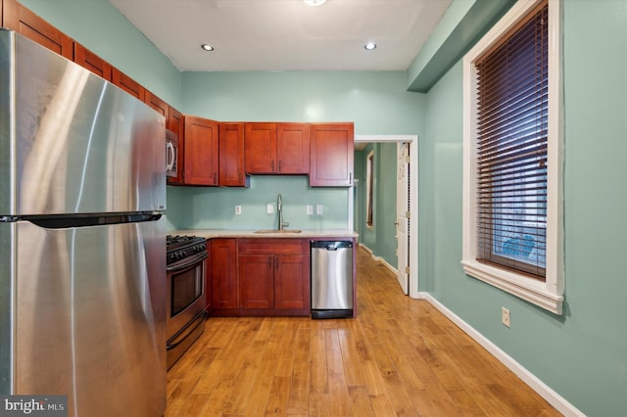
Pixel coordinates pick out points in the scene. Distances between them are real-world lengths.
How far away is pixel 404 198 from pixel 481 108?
5.11 feet

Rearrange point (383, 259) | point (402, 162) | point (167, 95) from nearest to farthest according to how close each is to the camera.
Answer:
1. point (167, 95)
2. point (402, 162)
3. point (383, 259)

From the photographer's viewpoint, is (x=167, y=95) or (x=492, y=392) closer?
(x=492, y=392)

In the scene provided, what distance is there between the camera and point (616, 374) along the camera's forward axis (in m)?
1.35

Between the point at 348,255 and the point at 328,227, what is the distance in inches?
30.8

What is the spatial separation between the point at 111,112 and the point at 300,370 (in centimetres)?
196

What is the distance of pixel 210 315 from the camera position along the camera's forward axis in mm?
3059

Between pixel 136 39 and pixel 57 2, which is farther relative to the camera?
pixel 136 39

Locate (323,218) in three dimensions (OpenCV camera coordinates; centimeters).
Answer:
(14, 14, 371)

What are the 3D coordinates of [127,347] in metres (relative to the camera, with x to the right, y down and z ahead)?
(-0.78, 0.59, 1.17)

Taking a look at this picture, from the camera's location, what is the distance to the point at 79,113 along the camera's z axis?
95cm

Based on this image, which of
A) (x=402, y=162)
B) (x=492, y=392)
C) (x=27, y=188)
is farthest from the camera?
(x=402, y=162)

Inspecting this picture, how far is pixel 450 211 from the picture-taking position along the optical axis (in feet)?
9.88

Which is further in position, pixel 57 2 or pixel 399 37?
pixel 399 37

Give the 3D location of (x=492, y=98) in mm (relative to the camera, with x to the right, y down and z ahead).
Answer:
(1522, -938, 2381)

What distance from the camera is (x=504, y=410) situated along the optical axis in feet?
5.37

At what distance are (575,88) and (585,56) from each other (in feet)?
0.52

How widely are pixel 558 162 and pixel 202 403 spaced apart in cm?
256

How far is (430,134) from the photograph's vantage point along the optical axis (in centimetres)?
349

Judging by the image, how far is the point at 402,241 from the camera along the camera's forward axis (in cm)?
395

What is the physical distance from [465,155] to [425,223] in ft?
3.85

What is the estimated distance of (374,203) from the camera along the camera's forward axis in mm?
6582

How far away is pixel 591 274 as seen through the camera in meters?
1.47
